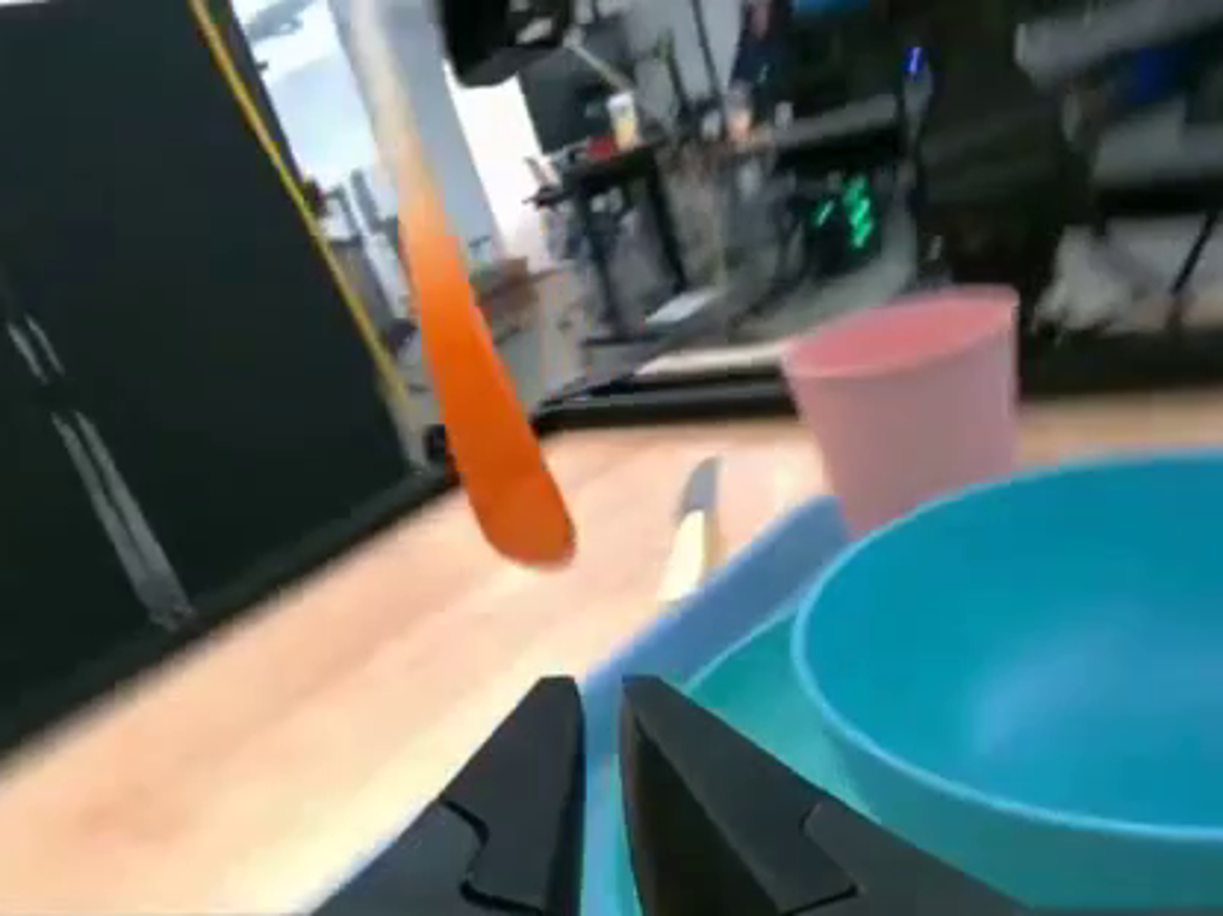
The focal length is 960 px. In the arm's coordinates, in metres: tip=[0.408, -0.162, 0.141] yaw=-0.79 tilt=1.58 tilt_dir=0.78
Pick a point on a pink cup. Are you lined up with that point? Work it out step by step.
Pink cup: pixel (906, 399)
Where the gripper would land, going straight down: below the image
Error right in the image ≈ 0.122 m
Error up in the image ≈ 0.224 m
Image right, in the arm's axes = (cos(yaw), sin(yaw)) = (cos(-0.79), sin(-0.79)) = (0.704, -0.710)
Image up, in the arm's axes = (-sin(yaw), cos(yaw)) = (0.710, 0.704)
Move = error right × image right + error up × image up = 0.122 × (0.704, -0.710) + 0.224 × (0.710, 0.704) = (0.245, 0.071) m
Goal = tip + move = (0.408, -0.162) + (0.245, 0.071) = (0.653, -0.091) m
Length of the move = √(0.245² + 0.071²) = 0.255 m
Lined up (within 0.02 m)? 0.255 ≥ 0.02, so no
